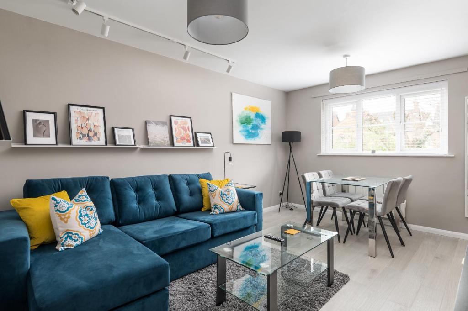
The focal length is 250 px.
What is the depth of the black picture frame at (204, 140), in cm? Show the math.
Edges: (195, 139), (213, 139)
Actual size parallel to the image plane ≈ 26.2 cm
Size in pixels = 213 − 195 = 18 px
Distance = focal length × actual size ÷ size in pixels = 250 × 26.2 ÷ 18 = 363.9 cm
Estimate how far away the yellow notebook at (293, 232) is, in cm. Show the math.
Edges: (284, 232), (300, 231)
Actual size parallel to the image plane ≈ 15.2 cm
Size in pixels = √((300 − 284)² + (232 − 231)²) = 16 px
Distance = focal length × actual size ÷ size in pixels = 250 × 15.2 ÷ 16 = 237.5 cm
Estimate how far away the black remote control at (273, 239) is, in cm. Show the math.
Edges: (264, 235), (284, 242)
Actual size parallel to the image plane ≈ 19.1 cm
Size in pixels = √((284 − 264)² + (242 − 235)²) = 21 px
Distance = focal length × actual size ÷ size in pixels = 250 × 19.1 ÷ 21 = 227.4 cm
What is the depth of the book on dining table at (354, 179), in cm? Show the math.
Edges: (342, 178), (364, 179)
Actual size parallel to the image plane ≈ 31.9 cm
Size in pixels = √((364 − 342)² + (179 − 178)²) = 22 px
Distance = focal length × actual size ÷ size in pixels = 250 × 31.9 ÷ 22 = 362.5 cm
